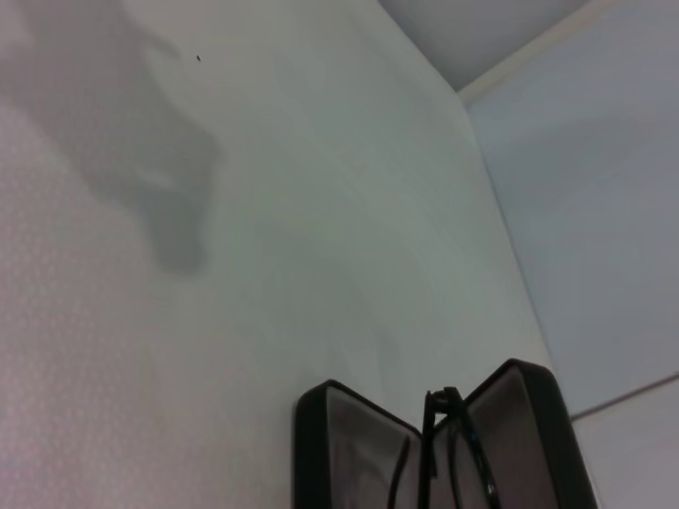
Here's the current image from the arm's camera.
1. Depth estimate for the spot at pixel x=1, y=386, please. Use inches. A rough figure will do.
6
